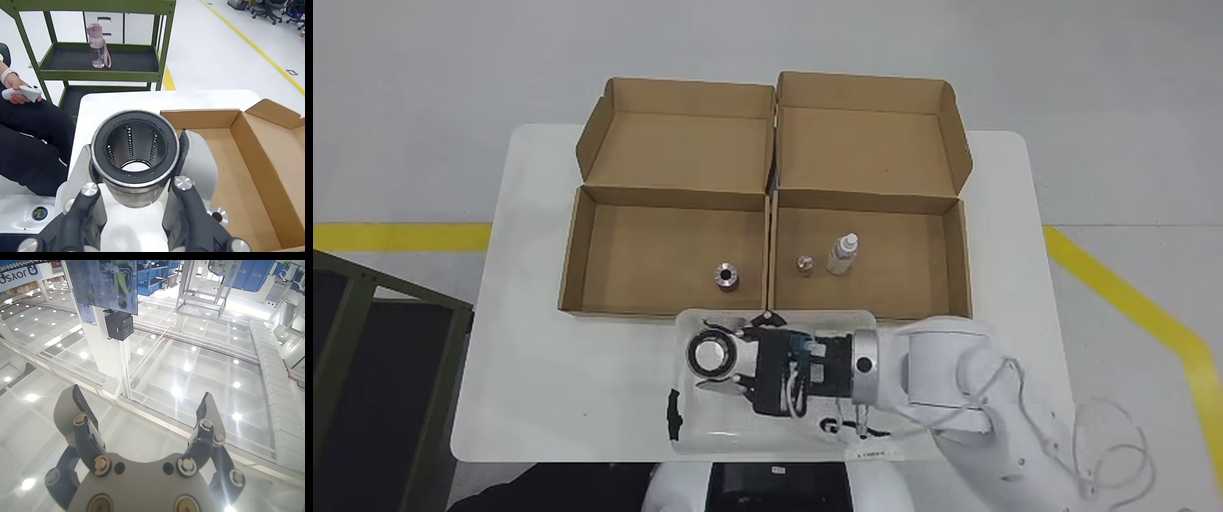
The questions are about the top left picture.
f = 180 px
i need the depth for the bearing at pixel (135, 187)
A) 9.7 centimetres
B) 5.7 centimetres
A) 9.7 centimetres
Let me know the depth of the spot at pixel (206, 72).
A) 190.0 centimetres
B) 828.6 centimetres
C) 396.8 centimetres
A) 190.0 centimetres
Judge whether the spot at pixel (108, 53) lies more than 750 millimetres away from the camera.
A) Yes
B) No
A) Yes
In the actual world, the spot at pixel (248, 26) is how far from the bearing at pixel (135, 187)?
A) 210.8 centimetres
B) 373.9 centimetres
B) 373.9 centimetres
